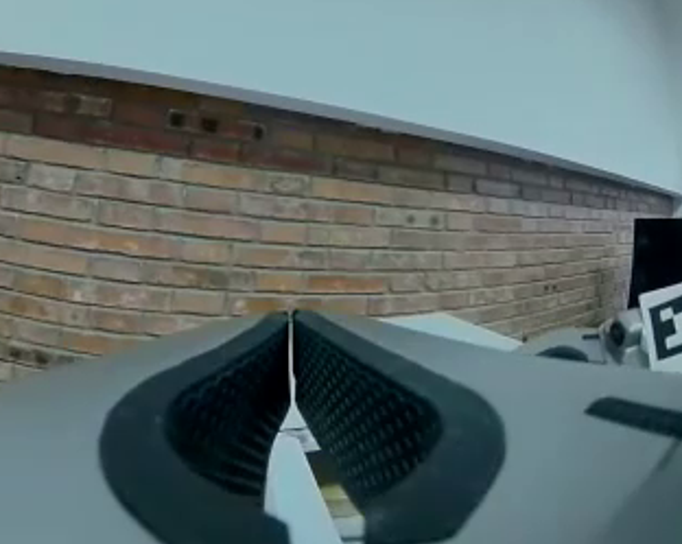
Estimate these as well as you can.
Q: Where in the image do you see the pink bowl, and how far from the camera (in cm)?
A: not in this picture
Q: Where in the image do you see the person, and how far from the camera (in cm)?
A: not in this picture
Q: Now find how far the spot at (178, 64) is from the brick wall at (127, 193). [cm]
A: 30.9
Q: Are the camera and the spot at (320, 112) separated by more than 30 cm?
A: yes
